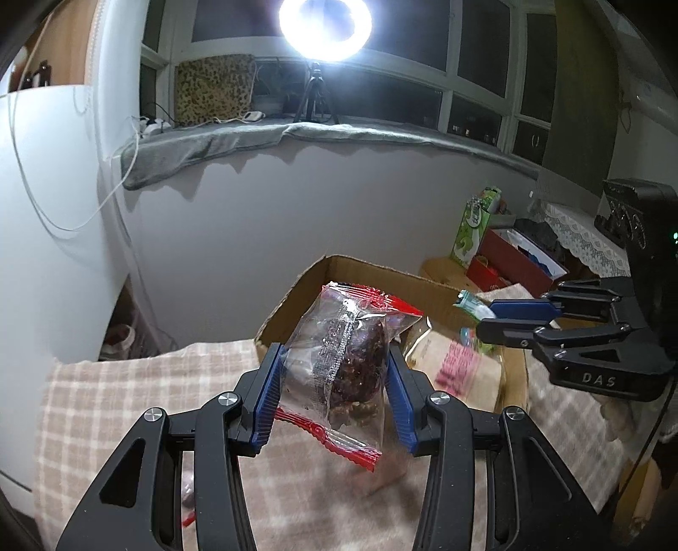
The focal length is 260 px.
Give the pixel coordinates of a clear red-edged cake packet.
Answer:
(348, 365)

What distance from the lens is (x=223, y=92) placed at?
86.3cm

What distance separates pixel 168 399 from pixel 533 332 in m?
0.320

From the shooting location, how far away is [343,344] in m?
0.101

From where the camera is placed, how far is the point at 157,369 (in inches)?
9.17

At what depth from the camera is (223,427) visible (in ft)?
0.204

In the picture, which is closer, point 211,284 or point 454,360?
point 454,360

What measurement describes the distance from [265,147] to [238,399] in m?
0.580

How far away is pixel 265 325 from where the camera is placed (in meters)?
0.228

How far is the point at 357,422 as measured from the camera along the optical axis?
100mm

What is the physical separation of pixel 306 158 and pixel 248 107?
0.683m

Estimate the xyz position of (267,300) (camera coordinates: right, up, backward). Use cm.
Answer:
(-20.4, -5.7, -78.6)

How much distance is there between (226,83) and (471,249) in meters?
1.248

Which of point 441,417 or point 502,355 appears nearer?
point 441,417

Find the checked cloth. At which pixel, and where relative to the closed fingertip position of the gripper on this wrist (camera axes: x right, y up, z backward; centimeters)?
(127, 403), offset (-22.3, -9.6, -6.2)

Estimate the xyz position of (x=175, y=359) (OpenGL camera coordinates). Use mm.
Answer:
(-179, -87, -247)

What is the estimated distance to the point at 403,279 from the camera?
0.313 metres

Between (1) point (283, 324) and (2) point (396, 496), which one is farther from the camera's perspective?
(1) point (283, 324)

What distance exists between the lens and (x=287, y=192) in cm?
61.1
